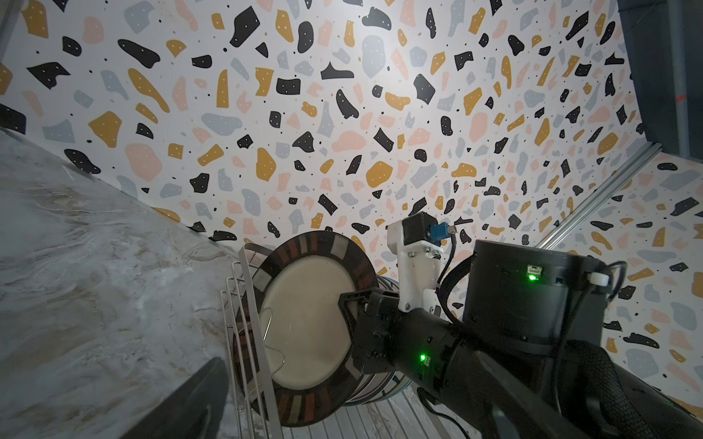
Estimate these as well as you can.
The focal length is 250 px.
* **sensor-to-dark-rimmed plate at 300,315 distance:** 34 cm.
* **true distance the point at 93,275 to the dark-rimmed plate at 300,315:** 26 cm.
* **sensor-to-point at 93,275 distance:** 30 cm.
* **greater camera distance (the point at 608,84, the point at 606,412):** The point at 608,84.
